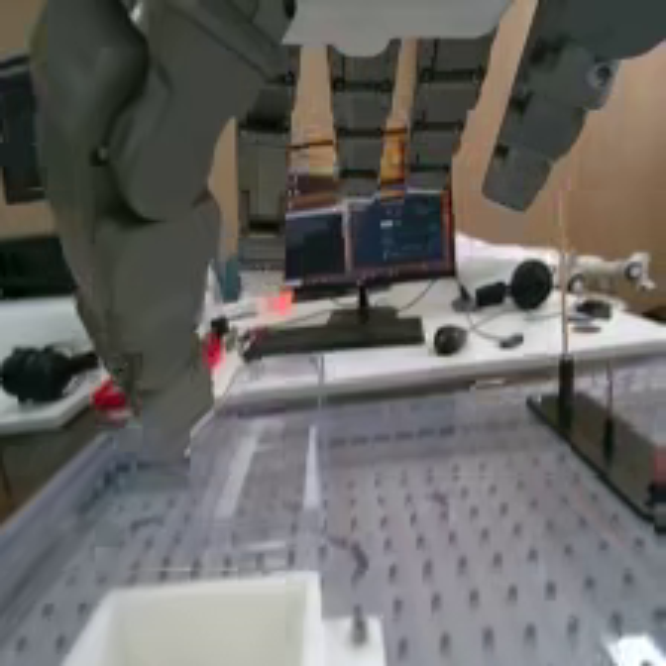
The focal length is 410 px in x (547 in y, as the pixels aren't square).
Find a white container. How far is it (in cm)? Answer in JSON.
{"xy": [209, 613], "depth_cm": 19.3}
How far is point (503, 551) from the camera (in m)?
0.283
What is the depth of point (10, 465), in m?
0.691
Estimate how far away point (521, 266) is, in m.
1.098
